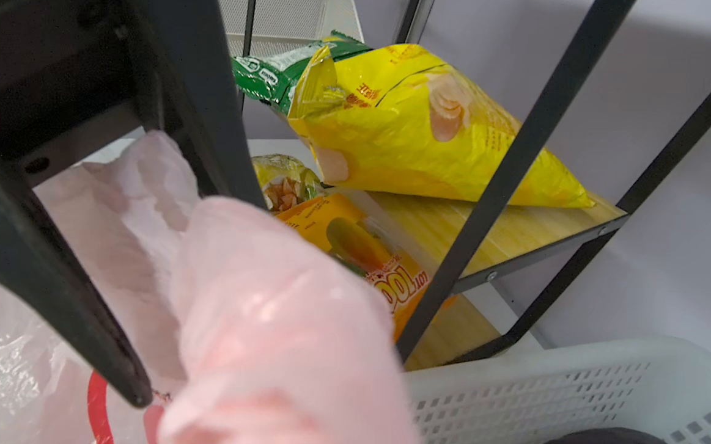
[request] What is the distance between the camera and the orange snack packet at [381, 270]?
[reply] Approximately 14.9 inches
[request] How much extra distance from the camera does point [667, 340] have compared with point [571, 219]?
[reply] Approximately 2.0 inches
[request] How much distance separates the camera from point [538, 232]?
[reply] Approximately 12.3 inches
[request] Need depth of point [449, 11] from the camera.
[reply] Approximately 25.9 inches
